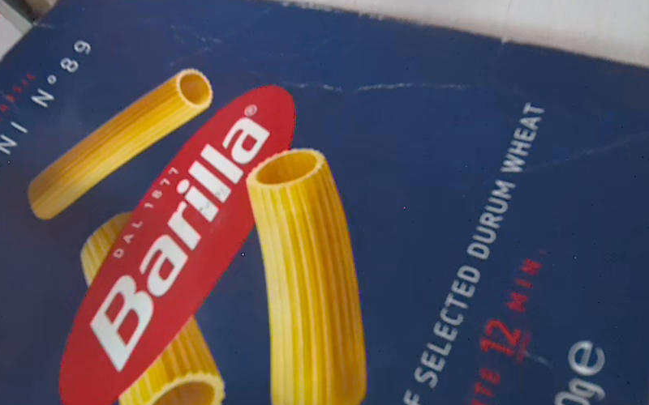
Camera distance of the spot at <321, 229>?
Options: 11.1 cm | 17.9 cm
11.1 cm
What distance separates the spot at <371, 66> from the camera?
Options: 19.5 cm | 13.4 cm
13.4 cm
The spot at <66, 108> or the spot at <351, 285>: which one is farther away from the camera?
Options: the spot at <66, 108> | the spot at <351, 285>
the spot at <66, 108>
What's the camera depth reading for the spot at <429, 125>?
Options: 12.0 cm | 8.2 cm
12.0 cm
How far would I have to move to get from the spot at <321, 229> to the spot at <351, 285> in a straight line?
Options: 2.7 cm | 11.6 cm | 5.6 cm | 1.3 cm
1.3 cm
I need to know: is the spot at <446, 66> over 8.8 cm from the camera?
Options: Yes | No
Yes
How much distance separates the camera from the spot at <527, 122>?
Options: 22.5 cm | 11.4 cm | 16.0 cm
11.4 cm
